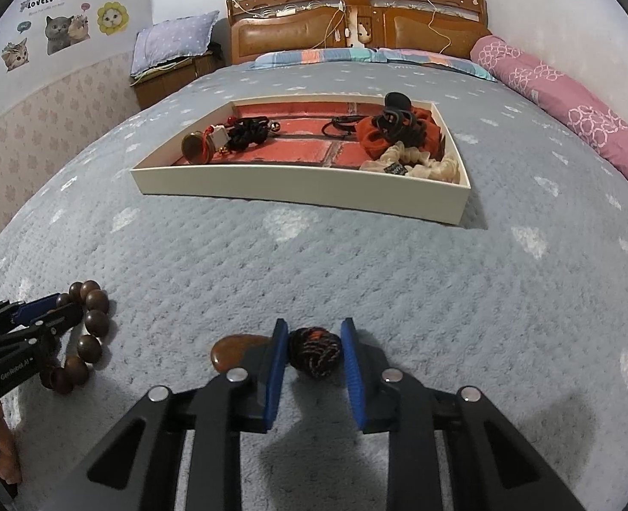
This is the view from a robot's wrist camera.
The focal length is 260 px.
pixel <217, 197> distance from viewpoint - 23 cm
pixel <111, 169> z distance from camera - 34 cm
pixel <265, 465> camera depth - 9 cm
